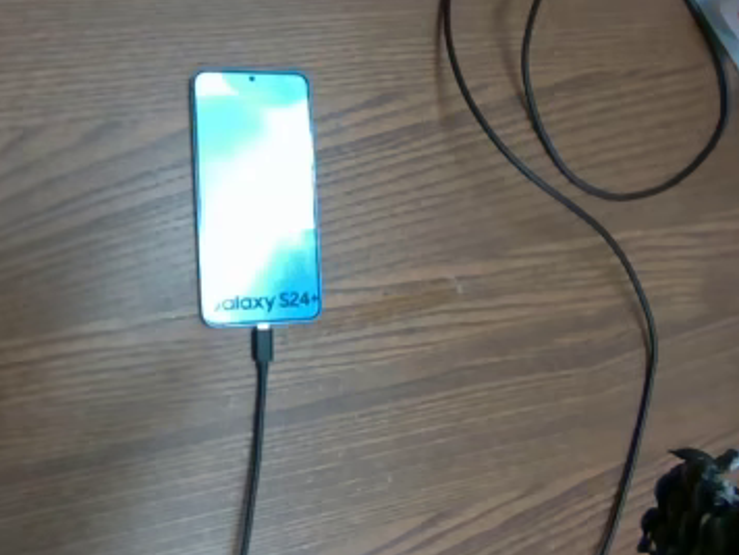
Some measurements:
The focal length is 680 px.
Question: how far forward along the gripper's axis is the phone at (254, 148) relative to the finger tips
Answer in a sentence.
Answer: Depth-wise, along the approach, the phone at (254, 148) lies in front of the fingers by 34.1 cm.

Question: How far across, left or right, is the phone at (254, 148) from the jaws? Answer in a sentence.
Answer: Lining my fingers up with the phone at (254, 148) takes a sideways move of 2.2 cm to the left.

